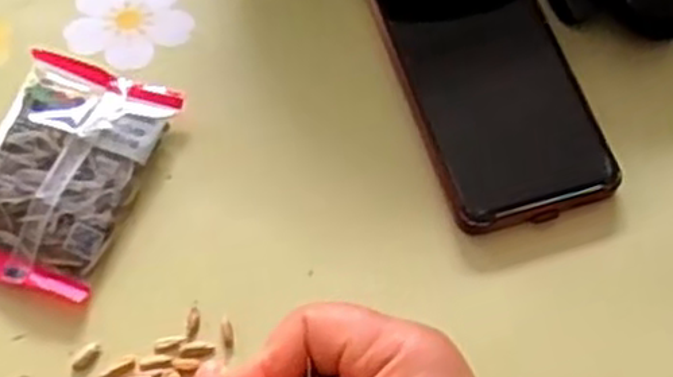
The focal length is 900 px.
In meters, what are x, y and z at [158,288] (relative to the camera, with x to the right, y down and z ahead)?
(-0.072, 0.041, 0.371)

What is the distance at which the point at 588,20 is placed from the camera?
1.430ft

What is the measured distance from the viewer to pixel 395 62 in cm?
41.8

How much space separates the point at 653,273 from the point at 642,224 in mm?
23

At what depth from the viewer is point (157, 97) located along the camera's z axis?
1.339 feet

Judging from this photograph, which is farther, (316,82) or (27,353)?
(316,82)

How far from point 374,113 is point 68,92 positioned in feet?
0.438

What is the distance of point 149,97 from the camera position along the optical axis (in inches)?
16.07

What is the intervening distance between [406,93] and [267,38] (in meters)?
0.075

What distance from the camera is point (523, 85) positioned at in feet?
1.338

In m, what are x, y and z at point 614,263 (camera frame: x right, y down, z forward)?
(0.120, 0.032, 0.379)

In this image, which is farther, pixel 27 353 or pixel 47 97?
pixel 47 97

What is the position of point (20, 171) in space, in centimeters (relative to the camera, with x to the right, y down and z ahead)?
(-12.9, -0.6, 38.3)

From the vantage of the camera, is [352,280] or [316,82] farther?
[316,82]

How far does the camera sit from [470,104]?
404mm

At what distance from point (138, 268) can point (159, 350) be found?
1.45 inches

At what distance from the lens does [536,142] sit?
15.37 inches

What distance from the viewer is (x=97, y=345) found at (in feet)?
1.177

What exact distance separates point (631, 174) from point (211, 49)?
0.664 feet

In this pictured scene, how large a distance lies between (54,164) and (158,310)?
2.99 inches

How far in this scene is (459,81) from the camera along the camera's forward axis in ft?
1.346
